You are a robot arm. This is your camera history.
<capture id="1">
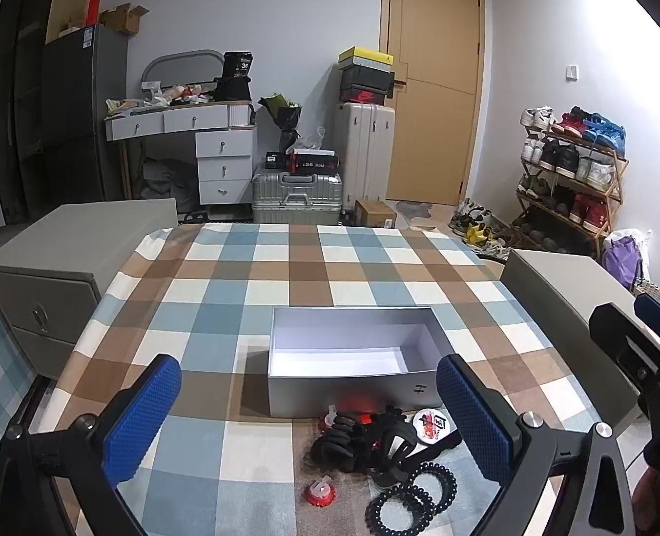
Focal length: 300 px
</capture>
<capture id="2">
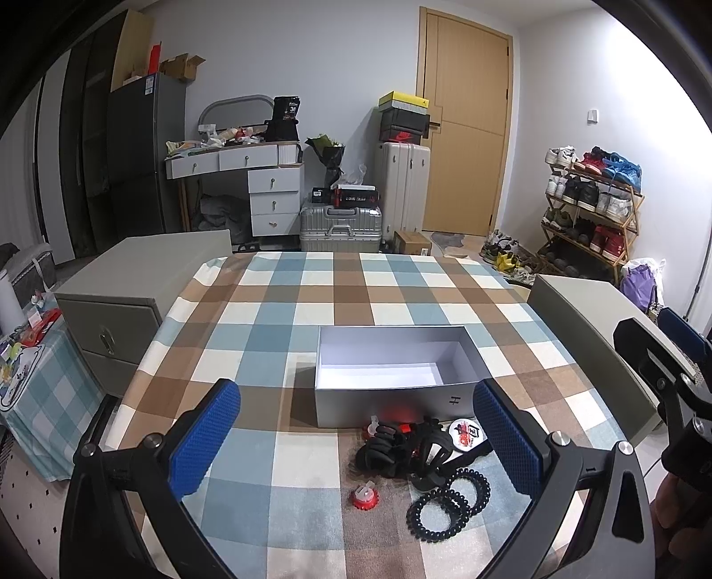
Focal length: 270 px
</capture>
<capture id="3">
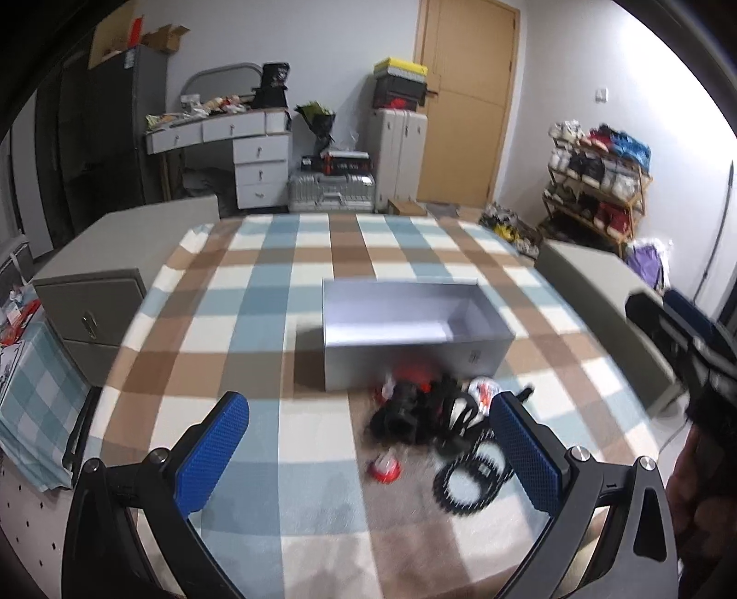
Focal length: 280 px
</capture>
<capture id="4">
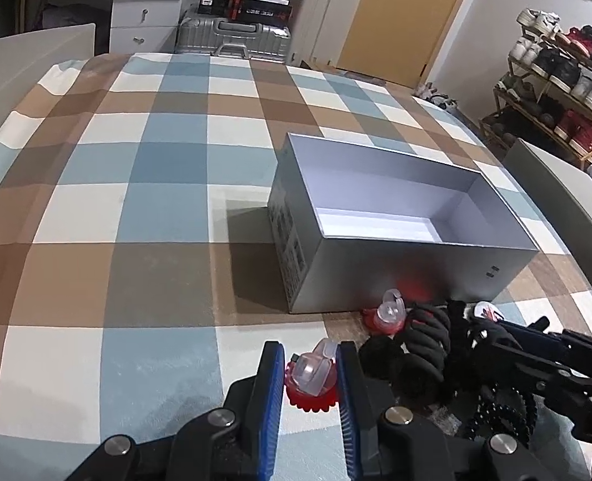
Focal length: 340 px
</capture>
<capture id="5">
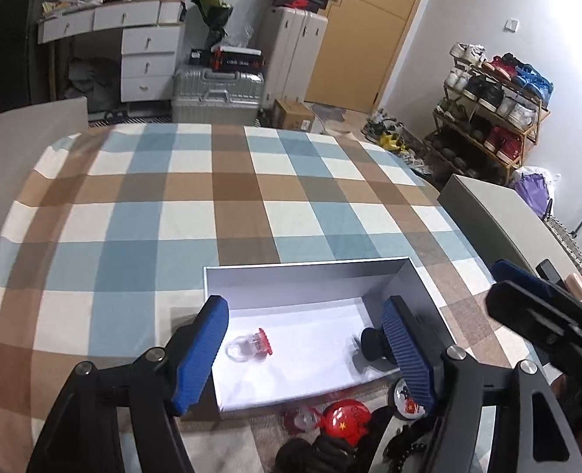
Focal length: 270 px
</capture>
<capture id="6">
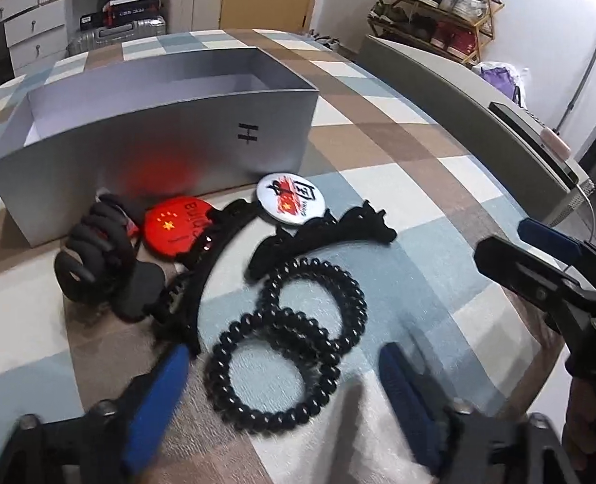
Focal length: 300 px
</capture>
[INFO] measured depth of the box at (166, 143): 0.13 m
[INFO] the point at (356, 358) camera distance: 0.13 m
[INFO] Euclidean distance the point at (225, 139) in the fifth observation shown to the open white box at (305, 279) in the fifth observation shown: 0.32 m
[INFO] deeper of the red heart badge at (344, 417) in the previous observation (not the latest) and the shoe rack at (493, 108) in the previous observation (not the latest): the shoe rack
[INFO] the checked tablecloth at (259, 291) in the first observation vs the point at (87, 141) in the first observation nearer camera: the checked tablecloth at (259, 291) in the first observation
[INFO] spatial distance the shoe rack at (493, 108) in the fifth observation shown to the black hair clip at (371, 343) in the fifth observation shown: 1.50 m
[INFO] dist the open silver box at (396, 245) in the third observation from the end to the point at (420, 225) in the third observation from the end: 0.14 m
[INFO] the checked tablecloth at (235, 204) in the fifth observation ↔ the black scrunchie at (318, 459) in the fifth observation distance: 0.28 m
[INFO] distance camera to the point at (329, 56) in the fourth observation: 1.57 m
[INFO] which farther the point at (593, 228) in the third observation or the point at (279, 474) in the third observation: the point at (593, 228) in the third observation
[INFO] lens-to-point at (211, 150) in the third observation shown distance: 1.59 m
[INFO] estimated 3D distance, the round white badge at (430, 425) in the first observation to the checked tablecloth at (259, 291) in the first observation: 0.30 m
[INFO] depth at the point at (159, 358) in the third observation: 0.26 m
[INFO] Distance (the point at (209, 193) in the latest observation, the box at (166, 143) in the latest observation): 0.05 m
